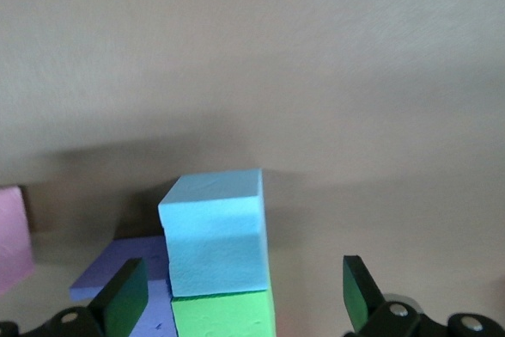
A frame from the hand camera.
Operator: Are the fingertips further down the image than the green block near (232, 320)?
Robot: No.
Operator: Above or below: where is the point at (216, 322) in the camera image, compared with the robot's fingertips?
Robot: In the camera image, the point at (216, 322) is below the robot's fingertips.
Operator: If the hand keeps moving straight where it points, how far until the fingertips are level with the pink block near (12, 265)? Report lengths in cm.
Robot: Around 7.1 centimetres to go.
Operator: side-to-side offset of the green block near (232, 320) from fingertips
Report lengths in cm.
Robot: 1.0 centimetres left, more or less.
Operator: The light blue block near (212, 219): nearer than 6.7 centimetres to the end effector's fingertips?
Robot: Yes
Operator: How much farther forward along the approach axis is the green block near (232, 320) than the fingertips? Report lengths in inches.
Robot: About 1.2 inches along the axis.
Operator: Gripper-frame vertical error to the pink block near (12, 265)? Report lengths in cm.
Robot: The gripper should go 3.7 centimetres down.
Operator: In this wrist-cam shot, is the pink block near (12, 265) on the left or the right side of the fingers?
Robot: left
